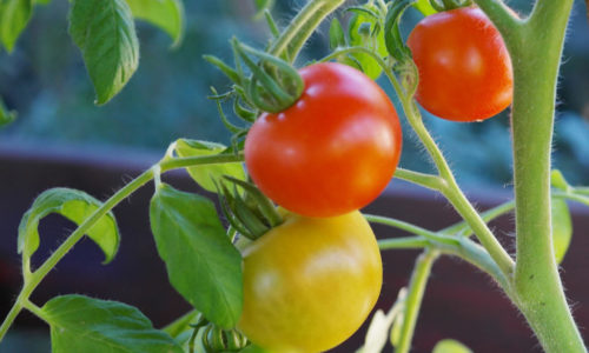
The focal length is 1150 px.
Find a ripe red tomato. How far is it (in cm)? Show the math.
Pixel: (326, 144)
Endpoints: (267, 195), (385, 94)
Apparent size = √((385 − 267)² + (195 − 94)²) = 155 px
Real size ≈ 5.1 cm
Distance = focal length × real size ÷ apparent size = 1150 × 5.1 ÷ 155 = 37.8 cm
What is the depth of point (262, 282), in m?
0.400
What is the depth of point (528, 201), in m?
0.418
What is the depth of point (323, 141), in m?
0.376
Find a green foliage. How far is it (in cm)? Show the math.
Pixel: (198, 254)
Endpoints: (163, 185), (233, 325)
Apparent size = √((233 − 163)² + (325 − 185)²) = 157 px
Real size ≈ 5.4 cm
Distance = focal length × real size ÷ apparent size = 1150 × 5.4 ÷ 157 = 39.6 cm
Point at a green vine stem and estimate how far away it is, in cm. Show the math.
Pixel: (442, 167)
Endpoints: (357, 47), (508, 275)
Apparent size = √((508 − 357)² + (275 − 47)²) = 273 px
Real size ≈ 10.4 cm
Distance = focal length × real size ÷ apparent size = 1150 × 10.4 ÷ 273 = 43.8 cm
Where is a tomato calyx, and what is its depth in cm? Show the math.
Pixel: (260, 80)
Endpoints: (205, 55), (296, 100)
Apparent size = √((296 − 205)² + (100 − 55)²) = 102 px
Real size ≈ 3.3 cm
Distance = focal length × real size ÷ apparent size = 1150 × 3.3 ÷ 102 = 37.2 cm
